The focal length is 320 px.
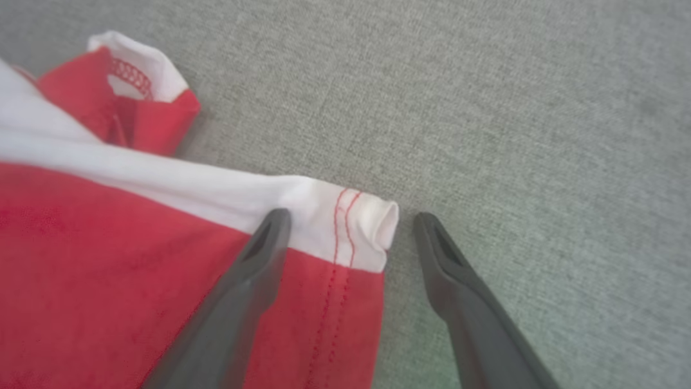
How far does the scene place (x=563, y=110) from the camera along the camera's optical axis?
0.357ft

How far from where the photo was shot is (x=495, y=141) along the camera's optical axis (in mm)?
106

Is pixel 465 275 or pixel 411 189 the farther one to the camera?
pixel 411 189

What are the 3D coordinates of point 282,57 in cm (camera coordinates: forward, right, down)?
(11.2, -2.2, -4.9)

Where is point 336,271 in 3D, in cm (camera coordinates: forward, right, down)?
(9.6, -0.3, 2.3)

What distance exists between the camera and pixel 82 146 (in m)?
0.094

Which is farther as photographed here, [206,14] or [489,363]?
[206,14]

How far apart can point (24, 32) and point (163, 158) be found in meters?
0.086

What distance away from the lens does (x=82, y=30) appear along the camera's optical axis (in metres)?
0.114

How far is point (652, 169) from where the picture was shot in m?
0.105

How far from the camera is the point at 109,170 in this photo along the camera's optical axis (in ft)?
0.311

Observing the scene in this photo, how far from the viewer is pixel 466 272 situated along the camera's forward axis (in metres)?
0.081

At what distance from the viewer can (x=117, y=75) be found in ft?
0.331

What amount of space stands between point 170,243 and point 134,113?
44mm

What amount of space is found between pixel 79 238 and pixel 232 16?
3.59 inches

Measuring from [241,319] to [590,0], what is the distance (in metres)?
0.162

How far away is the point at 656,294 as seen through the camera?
0.097 m

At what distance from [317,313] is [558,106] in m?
0.105

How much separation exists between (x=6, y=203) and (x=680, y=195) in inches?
8.59

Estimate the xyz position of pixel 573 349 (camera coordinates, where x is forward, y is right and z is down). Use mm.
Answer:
(95, 68, 46)
